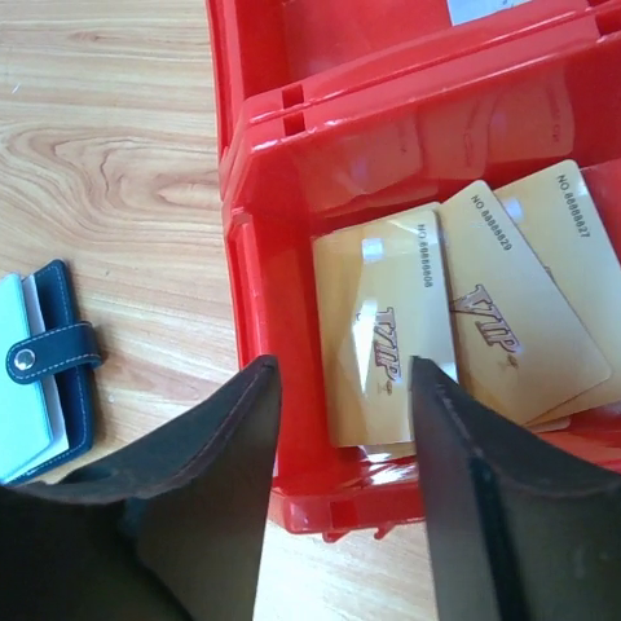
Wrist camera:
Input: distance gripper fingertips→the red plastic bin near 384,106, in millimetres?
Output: About 78 millimetres
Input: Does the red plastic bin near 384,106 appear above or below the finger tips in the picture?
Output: Above
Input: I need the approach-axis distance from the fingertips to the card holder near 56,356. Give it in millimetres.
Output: About 66 millimetres
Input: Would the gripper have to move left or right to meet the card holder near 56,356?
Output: Left
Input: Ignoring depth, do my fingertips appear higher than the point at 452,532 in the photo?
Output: Yes
